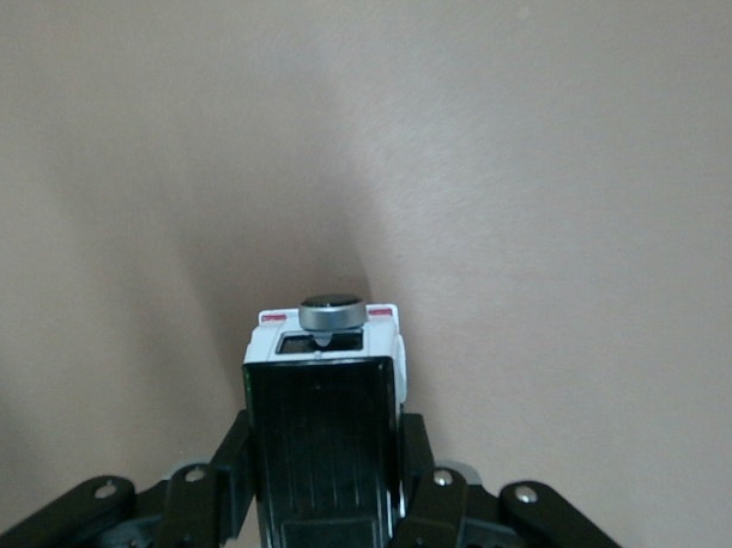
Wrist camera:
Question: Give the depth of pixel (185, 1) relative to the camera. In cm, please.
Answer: 18.8 cm.

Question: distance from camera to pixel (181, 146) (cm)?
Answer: 19.3 cm.

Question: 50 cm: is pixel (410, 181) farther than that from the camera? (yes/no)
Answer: No.

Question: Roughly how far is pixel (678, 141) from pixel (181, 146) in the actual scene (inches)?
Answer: 8.4 in.

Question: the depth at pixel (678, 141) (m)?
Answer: 0.199 m.

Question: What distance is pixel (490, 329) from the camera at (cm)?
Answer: 20.4 cm.

